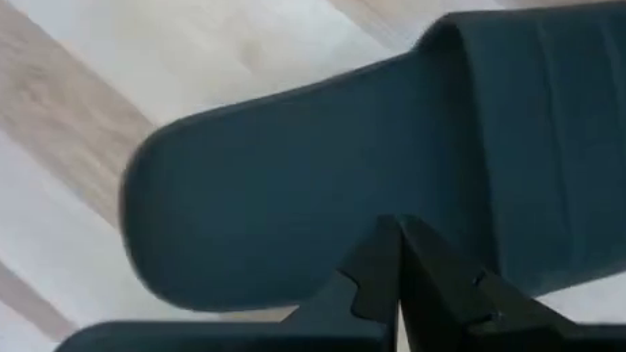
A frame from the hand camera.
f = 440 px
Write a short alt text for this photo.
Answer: Dark slide sandal on wood-look floor
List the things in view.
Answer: A dark blue-green slide sandal, a wood-look floor and dark gripper parts at the bottom edge.
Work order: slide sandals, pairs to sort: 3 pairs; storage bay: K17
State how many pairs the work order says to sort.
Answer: 3 pairs
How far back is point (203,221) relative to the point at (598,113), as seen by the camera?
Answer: 4.7 centimeters
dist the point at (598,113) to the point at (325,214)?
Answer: 9.3 centimeters
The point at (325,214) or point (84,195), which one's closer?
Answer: The point at (325,214)
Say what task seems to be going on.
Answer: A gripper seems to be moving in to pick up or reposition footwear on the floor.
